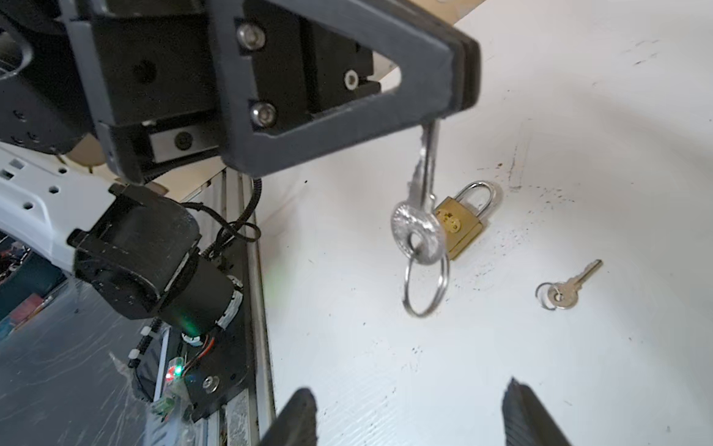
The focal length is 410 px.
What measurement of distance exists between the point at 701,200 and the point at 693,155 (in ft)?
0.13

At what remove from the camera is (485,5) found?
0.58 m

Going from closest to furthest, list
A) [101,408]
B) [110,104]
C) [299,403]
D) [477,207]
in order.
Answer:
[299,403] → [110,104] → [477,207] → [101,408]

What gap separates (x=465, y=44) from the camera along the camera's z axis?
0.291 feet

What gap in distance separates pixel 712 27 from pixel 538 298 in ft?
0.96

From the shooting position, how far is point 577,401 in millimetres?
232

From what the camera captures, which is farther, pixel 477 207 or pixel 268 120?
pixel 477 207

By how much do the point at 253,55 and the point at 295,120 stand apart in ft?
0.07

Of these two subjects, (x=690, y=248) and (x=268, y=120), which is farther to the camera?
(x=690, y=248)

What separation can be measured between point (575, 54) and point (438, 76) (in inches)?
16.02

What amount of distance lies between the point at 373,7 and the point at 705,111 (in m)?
0.33

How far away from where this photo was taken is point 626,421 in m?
0.21

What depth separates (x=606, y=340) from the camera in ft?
0.79

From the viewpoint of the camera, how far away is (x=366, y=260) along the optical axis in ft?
1.31

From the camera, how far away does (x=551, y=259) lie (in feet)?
0.95

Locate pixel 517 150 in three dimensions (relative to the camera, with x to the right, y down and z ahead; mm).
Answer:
(154, -66, 371)

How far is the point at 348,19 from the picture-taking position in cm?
9.7

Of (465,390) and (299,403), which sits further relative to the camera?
(465,390)

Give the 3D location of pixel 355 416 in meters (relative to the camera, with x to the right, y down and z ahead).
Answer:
(0.002, 0.127, 0.312)

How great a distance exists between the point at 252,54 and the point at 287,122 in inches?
0.85

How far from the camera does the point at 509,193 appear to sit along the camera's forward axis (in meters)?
0.35

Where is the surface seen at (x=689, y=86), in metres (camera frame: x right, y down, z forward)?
(0.278, -0.106, 0.301)

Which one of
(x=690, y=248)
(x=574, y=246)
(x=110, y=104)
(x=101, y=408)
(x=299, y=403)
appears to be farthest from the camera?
(x=101, y=408)
